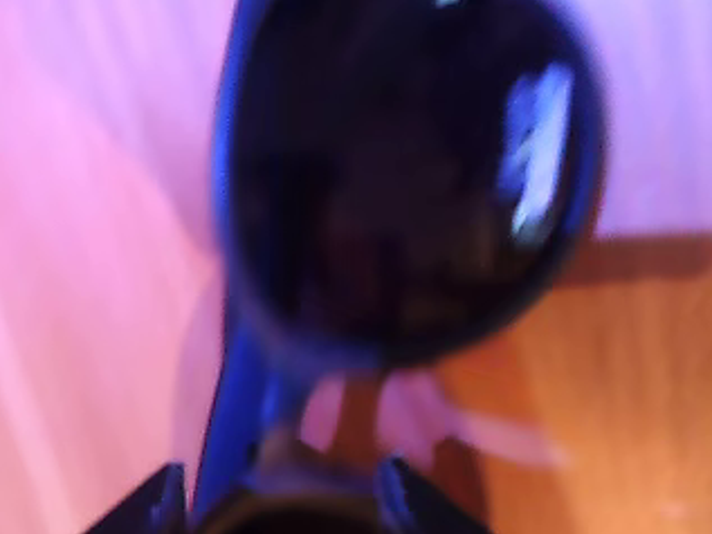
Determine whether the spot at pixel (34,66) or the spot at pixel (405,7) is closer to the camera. The spot at pixel (405,7) is closer.
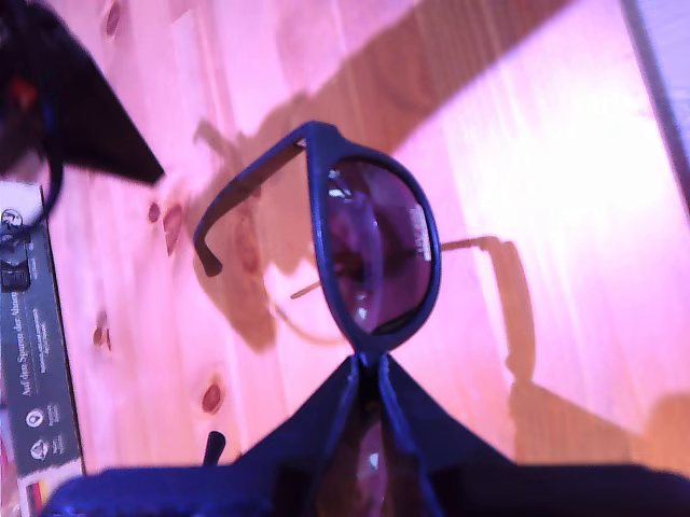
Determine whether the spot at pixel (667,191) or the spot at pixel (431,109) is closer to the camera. The spot at pixel (667,191) is closer.
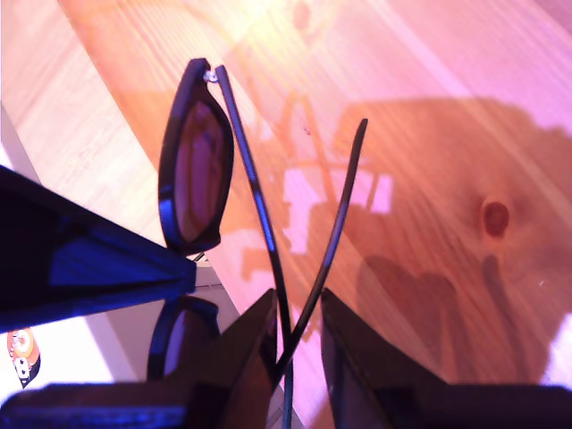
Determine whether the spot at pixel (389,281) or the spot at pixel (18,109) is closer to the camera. The spot at pixel (389,281) is closer.
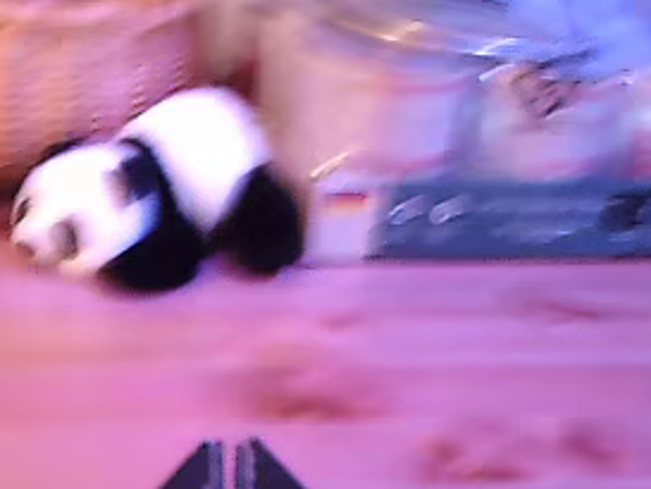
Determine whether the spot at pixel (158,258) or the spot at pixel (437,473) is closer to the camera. The spot at pixel (437,473) is closer.
